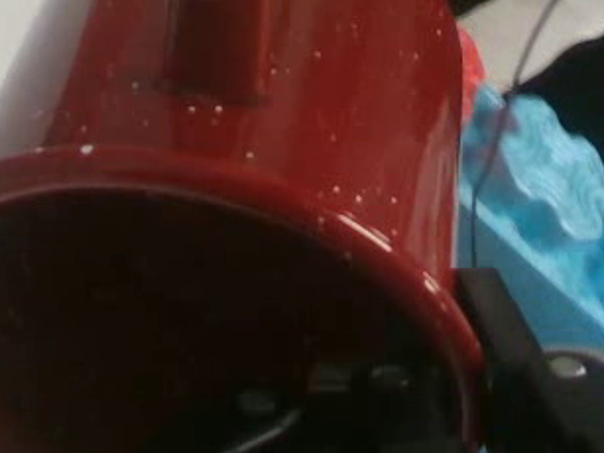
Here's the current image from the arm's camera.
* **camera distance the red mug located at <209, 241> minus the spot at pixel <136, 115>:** 2.9 inches
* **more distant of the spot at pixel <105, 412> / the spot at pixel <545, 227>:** The spot at pixel <545, 227>
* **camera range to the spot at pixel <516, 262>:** 34.1 inches
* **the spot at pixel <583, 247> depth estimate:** 34.8 inches
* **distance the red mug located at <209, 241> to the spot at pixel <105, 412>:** 1.4 inches
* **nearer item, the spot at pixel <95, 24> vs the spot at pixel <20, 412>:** The spot at pixel <95, 24>
